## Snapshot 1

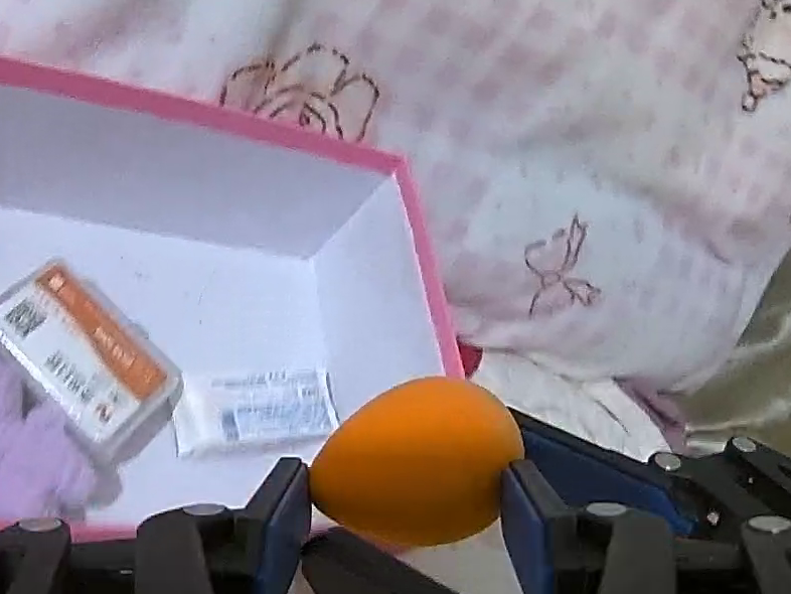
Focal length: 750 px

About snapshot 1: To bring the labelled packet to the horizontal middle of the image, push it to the right.
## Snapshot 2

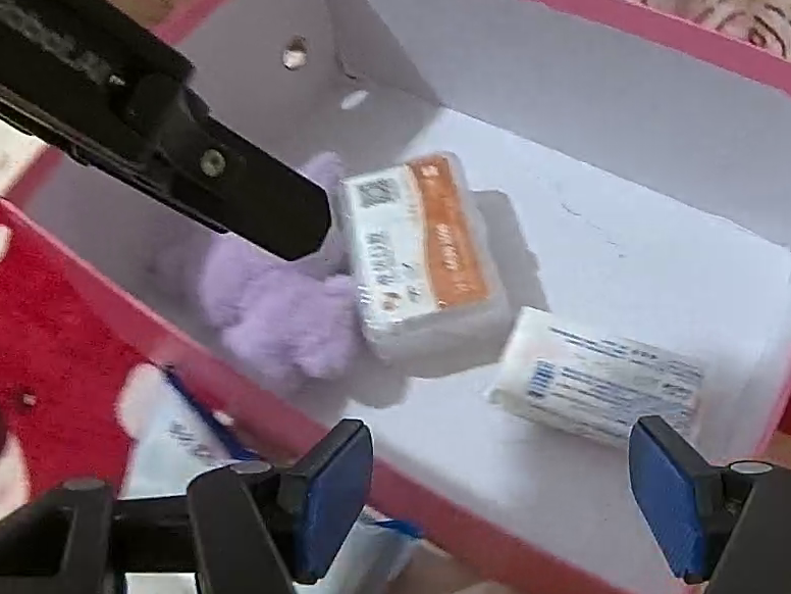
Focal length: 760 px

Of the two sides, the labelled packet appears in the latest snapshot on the right.
